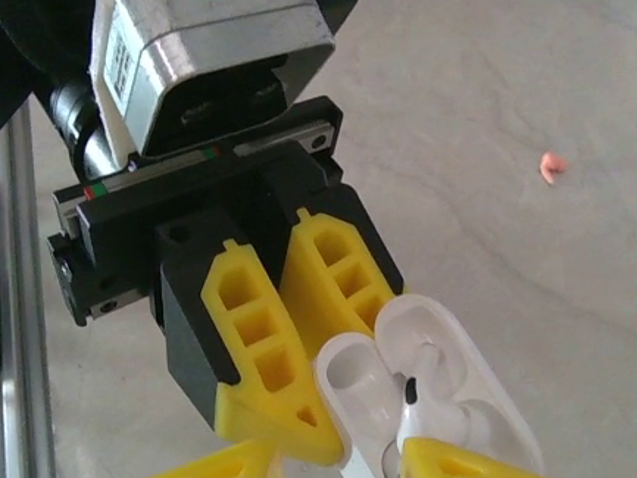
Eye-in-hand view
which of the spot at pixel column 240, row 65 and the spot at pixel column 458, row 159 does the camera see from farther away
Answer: the spot at pixel column 458, row 159
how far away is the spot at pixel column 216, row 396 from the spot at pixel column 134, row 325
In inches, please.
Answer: around 12.9 inches
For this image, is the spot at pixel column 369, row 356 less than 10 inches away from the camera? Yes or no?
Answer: yes
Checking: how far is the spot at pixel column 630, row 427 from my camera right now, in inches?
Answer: around 15.2 inches
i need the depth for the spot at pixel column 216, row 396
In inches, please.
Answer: around 5.9 inches
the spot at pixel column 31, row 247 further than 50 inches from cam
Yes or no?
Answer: no
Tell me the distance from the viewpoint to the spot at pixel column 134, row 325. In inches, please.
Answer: around 18.0 inches
